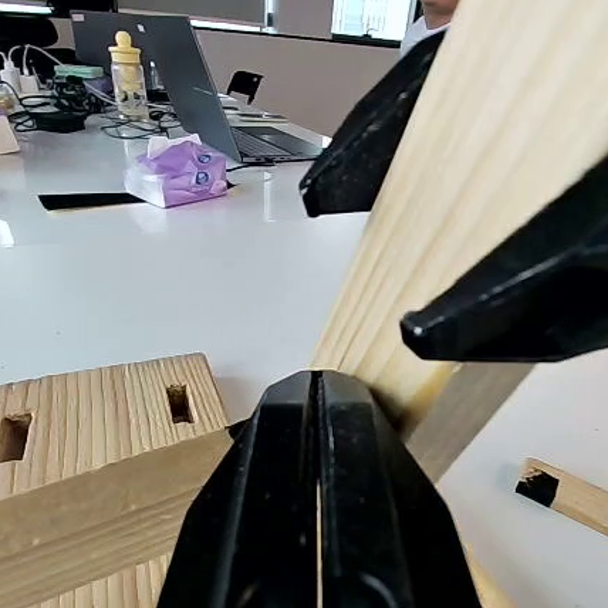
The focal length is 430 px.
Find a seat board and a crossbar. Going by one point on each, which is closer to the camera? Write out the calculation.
Seat board: at (105, 412), depth ≈ 23.9 cm
Crossbar: at (50, 532), depth ≈ 9.6 cm
Depths: 9.6 < 23.9
Closer to the camera: crossbar
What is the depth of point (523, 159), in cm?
6.6
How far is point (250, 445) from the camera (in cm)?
7.0
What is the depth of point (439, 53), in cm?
8.1
